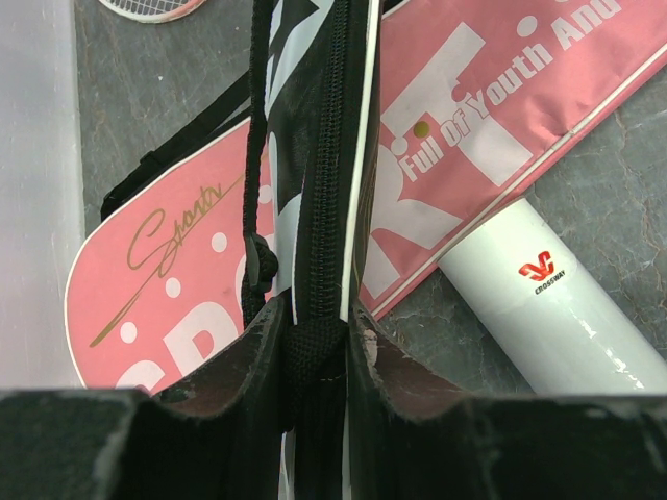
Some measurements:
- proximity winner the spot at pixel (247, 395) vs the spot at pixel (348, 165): the spot at pixel (247, 395)
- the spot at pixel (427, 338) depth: 33.1 cm
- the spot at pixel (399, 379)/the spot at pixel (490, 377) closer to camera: the spot at pixel (399, 379)
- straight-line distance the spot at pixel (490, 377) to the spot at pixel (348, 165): 24.1 cm
